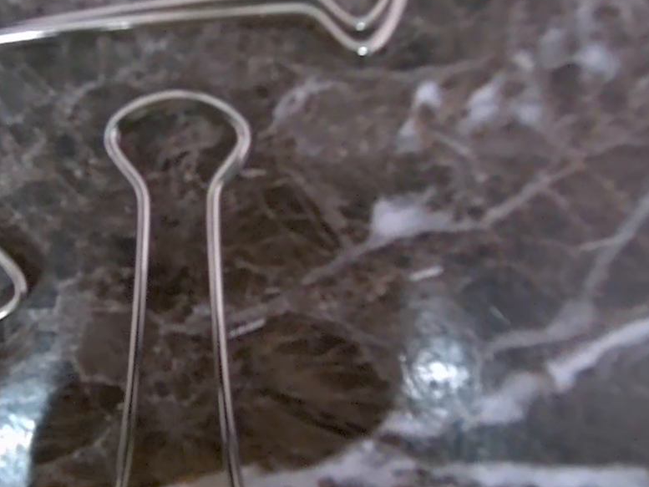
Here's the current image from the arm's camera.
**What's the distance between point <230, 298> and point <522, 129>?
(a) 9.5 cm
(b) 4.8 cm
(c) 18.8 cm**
(b) 4.8 cm

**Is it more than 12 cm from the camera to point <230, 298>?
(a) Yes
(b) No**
(b) No

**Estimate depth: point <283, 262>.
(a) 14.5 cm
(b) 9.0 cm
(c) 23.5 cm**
(b) 9.0 cm

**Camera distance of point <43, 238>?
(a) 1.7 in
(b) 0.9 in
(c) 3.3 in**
(c) 3.3 in

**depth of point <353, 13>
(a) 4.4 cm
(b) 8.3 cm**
(b) 8.3 cm

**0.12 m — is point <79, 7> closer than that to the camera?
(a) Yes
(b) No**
(a) Yes

